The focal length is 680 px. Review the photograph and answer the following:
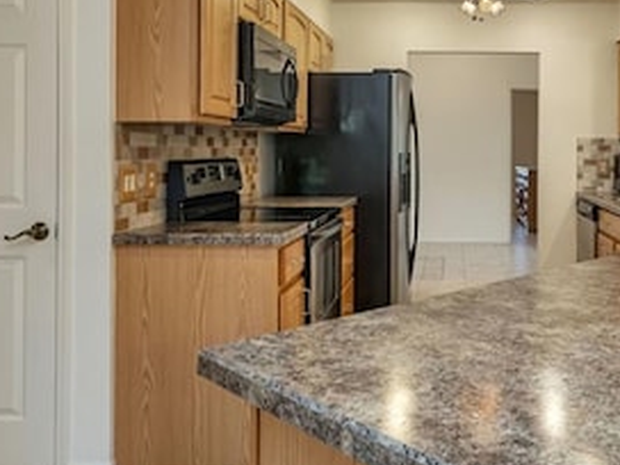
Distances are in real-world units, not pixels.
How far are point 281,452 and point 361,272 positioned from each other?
10.8 ft

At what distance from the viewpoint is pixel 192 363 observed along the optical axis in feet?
8.92

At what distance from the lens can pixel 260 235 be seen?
263cm

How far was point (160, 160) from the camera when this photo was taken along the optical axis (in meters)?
3.08

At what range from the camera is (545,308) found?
130 cm

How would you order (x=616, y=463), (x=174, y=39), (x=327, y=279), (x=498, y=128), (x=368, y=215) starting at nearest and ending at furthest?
(x=616, y=463)
(x=174, y=39)
(x=327, y=279)
(x=368, y=215)
(x=498, y=128)

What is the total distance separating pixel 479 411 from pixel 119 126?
2.22 metres

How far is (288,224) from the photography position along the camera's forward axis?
2.93 m

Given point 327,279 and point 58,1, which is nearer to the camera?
point 58,1

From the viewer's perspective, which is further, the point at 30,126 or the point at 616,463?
the point at 30,126

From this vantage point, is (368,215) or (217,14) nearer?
(217,14)

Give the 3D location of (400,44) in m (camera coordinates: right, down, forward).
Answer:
(0.71, -1.49, 5.23)

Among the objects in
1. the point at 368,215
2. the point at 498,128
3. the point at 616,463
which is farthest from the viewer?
the point at 498,128

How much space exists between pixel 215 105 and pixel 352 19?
9.37 feet

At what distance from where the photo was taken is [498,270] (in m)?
6.50

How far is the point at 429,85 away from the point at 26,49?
6402 mm

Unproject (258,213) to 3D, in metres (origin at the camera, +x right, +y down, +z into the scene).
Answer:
(-0.23, -0.11, 3.47)

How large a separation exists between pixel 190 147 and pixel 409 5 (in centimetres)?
260

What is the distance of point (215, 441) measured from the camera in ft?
8.92

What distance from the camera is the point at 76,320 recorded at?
2746 millimetres

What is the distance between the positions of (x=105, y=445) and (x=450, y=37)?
370 cm

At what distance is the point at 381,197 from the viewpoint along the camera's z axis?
14.1ft

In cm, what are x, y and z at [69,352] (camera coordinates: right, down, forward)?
(-83, 41, 276)
